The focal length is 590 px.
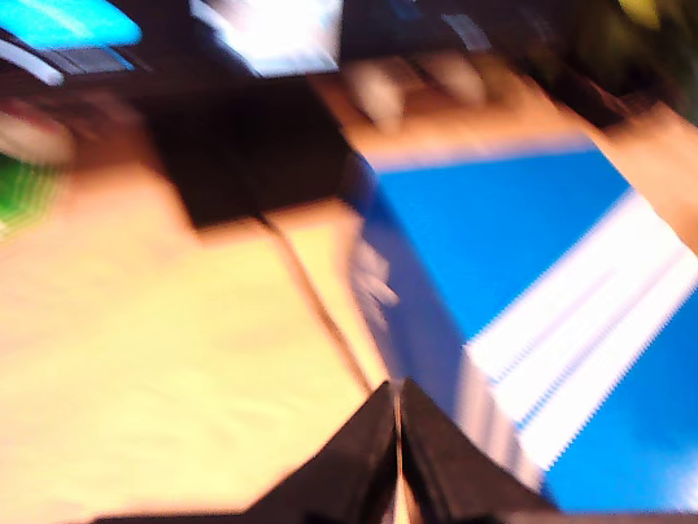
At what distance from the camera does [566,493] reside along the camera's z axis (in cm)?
26.5

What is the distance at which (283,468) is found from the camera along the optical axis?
0.375 m

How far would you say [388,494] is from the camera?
10.9cm

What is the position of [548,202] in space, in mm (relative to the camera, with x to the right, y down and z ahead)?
(142, -42, 411)

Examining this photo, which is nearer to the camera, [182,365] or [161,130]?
[182,365]

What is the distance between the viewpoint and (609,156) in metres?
0.673

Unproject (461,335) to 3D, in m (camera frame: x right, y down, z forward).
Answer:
(0.062, 0.041, 0.322)

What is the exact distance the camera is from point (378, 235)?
40.9 centimetres

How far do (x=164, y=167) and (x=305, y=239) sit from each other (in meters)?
0.145

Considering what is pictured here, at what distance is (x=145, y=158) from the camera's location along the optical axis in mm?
551

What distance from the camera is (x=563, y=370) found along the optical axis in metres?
0.313

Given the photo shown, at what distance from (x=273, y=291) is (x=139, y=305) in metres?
0.098

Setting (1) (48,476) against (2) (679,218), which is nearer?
(1) (48,476)

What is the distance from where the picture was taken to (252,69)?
1.438 feet

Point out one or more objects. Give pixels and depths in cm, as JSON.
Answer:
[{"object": "striped lid", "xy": [576, 288], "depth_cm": 35.8}]

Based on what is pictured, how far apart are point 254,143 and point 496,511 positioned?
1.756 ft

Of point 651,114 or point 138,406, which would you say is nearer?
point 138,406

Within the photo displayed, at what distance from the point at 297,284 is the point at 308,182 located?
0.121 metres
